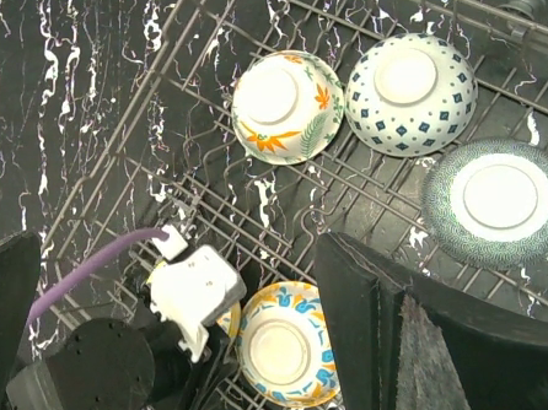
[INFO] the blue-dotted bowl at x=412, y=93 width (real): 10.7 cm
